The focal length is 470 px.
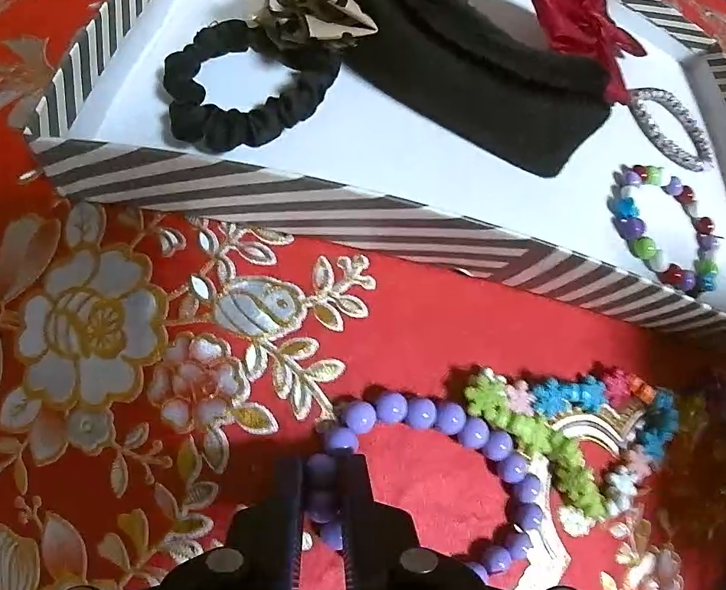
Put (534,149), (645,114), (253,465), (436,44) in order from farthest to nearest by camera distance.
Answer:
1. (645,114)
2. (534,149)
3. (436,44)
4. (253,465)

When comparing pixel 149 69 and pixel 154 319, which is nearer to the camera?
pixel 154 319

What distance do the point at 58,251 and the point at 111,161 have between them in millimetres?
42

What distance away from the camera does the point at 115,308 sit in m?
0.129

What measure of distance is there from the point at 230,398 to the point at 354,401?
1.42 inches

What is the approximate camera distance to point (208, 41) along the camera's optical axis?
0.155 metres

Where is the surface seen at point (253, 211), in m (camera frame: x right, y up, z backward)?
(-0.032, 0.025, -0.134)

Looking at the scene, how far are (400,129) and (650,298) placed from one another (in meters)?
0.107

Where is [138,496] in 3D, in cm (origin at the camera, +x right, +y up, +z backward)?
(-6.3, -5.6, -11.3)

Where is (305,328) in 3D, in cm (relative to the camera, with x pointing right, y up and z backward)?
(-1.7, -1.0, -13.9)

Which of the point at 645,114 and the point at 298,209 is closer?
the point at 298,209

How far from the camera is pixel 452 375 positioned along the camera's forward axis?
14.5 cm

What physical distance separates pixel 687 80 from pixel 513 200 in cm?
22.8

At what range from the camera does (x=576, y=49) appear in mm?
192

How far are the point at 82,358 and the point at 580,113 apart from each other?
0.180 meters

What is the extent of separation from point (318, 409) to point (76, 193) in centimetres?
10.5

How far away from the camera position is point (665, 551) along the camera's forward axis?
0.142 m

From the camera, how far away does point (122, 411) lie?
12.0 centimetres

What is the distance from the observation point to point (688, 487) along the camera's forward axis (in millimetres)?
153

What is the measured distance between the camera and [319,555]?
119 mm

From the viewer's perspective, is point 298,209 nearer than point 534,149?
Yes

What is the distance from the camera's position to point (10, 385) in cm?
11.3

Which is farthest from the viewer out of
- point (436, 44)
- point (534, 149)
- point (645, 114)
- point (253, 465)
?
point (645, 114)
